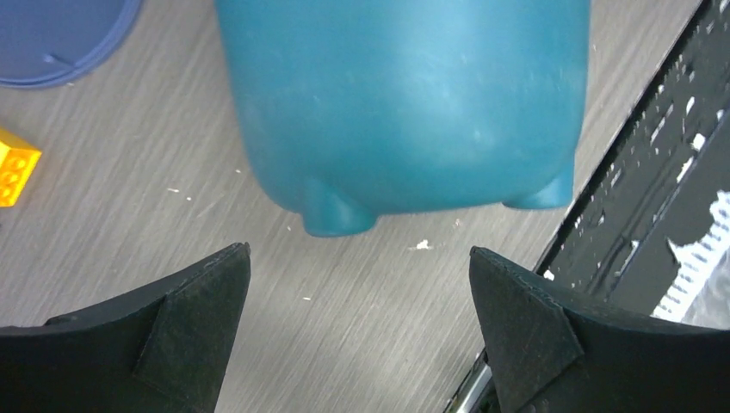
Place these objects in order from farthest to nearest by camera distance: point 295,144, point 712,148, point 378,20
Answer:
point 712,148
point 295,144
point 378,20

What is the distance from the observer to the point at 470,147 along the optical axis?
0.515ft

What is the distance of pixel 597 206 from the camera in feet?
1.109

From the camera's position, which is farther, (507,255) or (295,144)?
(507,255)

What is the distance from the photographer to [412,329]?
352 mm

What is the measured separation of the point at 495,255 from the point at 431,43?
0.087m

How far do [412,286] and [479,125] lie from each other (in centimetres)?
22.3

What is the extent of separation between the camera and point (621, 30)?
13.04 inches

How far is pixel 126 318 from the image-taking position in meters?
0.074

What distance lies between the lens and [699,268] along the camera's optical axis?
333mm

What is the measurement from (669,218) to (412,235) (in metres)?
0.231

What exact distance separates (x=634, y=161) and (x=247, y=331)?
15.57 inches

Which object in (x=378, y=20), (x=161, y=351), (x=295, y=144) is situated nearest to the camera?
(x=161, y=351)

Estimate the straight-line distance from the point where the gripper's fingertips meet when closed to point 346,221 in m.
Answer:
0.032

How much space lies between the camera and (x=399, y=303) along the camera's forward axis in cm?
35.2

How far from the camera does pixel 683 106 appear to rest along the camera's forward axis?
0.330 metres

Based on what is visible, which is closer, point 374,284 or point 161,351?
point 161,351

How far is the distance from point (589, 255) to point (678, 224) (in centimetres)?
8.3

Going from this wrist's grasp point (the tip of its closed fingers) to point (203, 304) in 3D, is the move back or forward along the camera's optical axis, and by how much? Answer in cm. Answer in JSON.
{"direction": "back", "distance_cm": 4.2}

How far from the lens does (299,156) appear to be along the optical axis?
0.171 m

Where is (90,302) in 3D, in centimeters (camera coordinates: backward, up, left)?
(-36.7, -9.3, 27.3)

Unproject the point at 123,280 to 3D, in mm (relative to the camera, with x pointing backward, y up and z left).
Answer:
(-364, -70, 238)

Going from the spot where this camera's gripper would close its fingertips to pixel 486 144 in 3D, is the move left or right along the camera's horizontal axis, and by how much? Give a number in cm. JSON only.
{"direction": "right", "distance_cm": 5.4}

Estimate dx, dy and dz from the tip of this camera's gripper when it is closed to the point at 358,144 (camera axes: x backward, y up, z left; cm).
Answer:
(-0.9, 4.5, 0.0)

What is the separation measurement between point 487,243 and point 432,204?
0.644 ft

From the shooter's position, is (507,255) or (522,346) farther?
(507,255)

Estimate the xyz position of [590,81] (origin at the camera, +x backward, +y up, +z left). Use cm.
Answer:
(-33.4, 11.6, -20.4)
